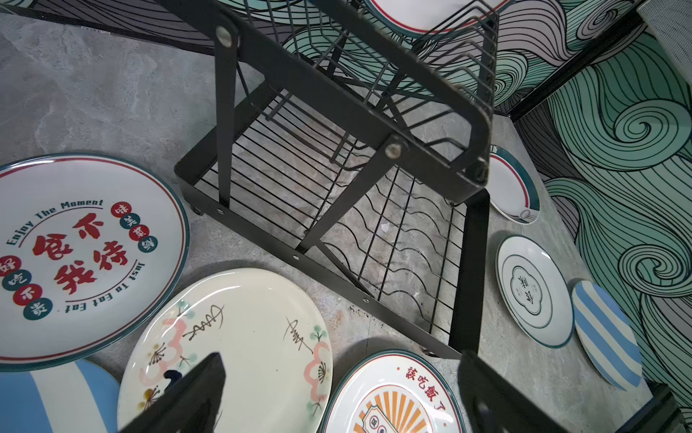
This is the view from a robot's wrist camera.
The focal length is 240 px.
1. Given that the red-lettered plate seen at [82, 254] won't move, must the cream plate seen at [231, 337] go left or right to reach it?
Left
2. Up or down in the image: which way must the red-lettered plate seen at [82, 254] move to reach the cream plate seen at [231, 337]?
Down
3. If the camera-carrying gripper advances 20 centimeters, do the fingertips travel past the point even with the cream plate seen at [231, 337]? Yes or no?
Yes
